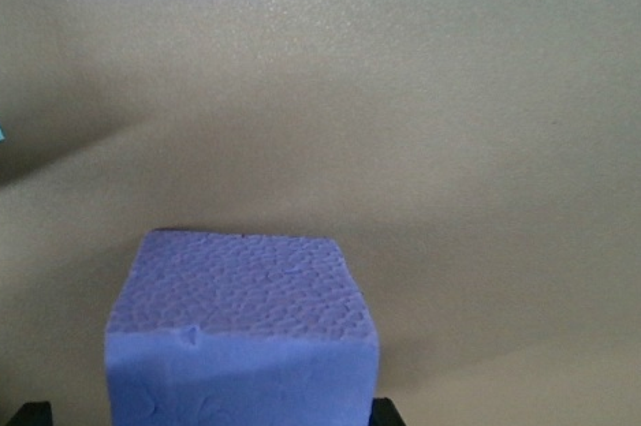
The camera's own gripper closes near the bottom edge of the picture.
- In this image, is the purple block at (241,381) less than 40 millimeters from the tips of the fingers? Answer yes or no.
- No
